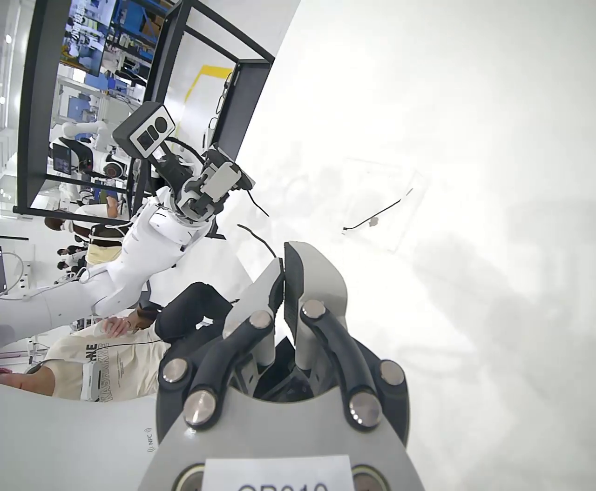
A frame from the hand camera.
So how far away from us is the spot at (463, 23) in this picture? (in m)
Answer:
The spot at (463, 23) sits about 0.224 meters away.
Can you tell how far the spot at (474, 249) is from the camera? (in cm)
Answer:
Looks like 21.0 centimeters.
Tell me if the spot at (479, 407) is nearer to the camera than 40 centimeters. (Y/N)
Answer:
Y
